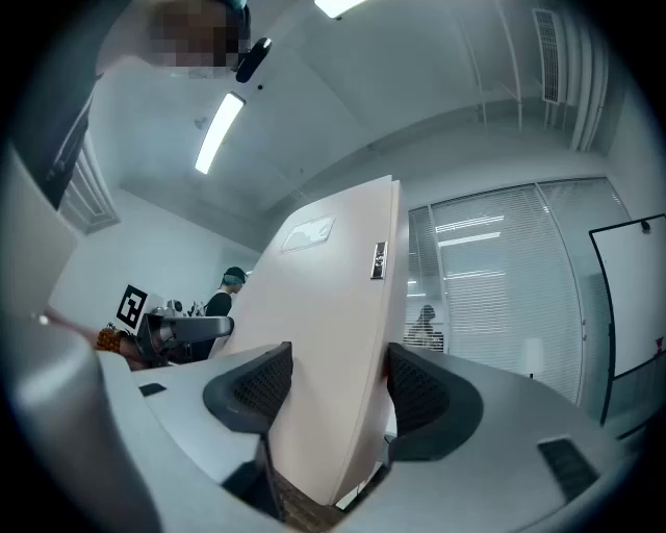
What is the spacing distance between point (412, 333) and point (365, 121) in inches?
88.10

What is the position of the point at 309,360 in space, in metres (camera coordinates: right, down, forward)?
(-0.017, 0.068, 0.100)

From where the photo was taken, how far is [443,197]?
3.991 feet

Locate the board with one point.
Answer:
(324,313)

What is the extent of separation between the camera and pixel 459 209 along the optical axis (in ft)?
3.662

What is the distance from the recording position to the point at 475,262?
3.089 feet

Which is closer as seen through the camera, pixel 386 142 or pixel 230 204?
pixel 386 142

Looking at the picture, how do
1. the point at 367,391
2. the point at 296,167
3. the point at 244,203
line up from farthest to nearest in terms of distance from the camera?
the point at 244,203 → the point at 296,167 → the point at 367,391

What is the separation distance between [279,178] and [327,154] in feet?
3.114

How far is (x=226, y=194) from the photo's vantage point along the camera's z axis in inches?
106.07

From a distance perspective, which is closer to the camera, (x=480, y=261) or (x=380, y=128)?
(x=480, y=261)

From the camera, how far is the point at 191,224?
2261 mm

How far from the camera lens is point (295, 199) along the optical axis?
291.3cm

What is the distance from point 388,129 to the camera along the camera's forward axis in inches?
57.62

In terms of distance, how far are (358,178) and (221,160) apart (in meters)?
2.266

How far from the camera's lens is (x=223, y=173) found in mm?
2215

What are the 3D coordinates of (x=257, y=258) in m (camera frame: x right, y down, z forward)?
(-1.635, -0.121, 3.143)

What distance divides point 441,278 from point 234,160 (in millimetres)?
3162
